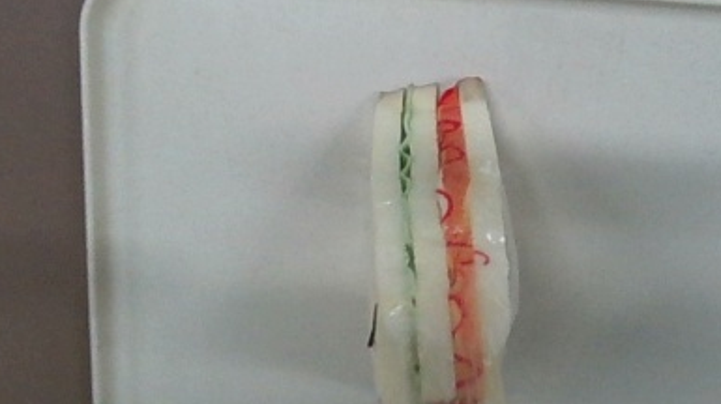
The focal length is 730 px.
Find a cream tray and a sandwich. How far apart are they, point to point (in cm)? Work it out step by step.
Cream tray: at (703, 255), depth ≈ 32.8 cm
Sandwich: at (437, 275), depth ≈ 25.2 cm
Difference in the image plane ≈ 12.4 cm
Depth difference = 32.8 - 25.2 = 7.6 cm
Total distance = √(difference in the image plane² + depth difference²) = √(12.4² + 7.6²) = 14.5 cm
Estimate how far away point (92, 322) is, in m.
0.340
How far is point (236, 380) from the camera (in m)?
0.355
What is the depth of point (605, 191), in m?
0.324
